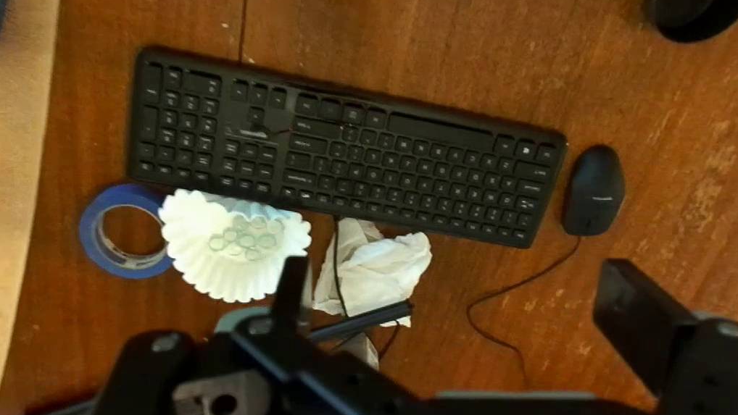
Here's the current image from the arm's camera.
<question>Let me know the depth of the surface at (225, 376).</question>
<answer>109 mm or so.</answer>
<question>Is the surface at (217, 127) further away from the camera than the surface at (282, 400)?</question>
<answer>Yes</answer>
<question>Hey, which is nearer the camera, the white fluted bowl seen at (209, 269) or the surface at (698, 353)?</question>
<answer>The surface at (698, 353) is closer to the camera.</answer>
